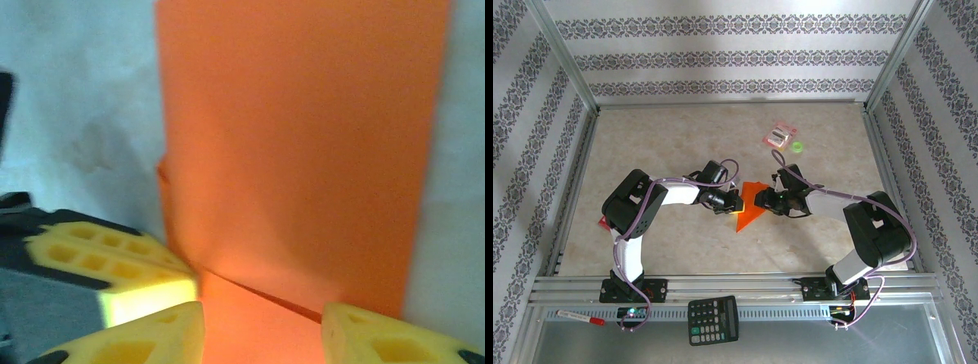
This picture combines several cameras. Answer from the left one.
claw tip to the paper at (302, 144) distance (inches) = 2.0
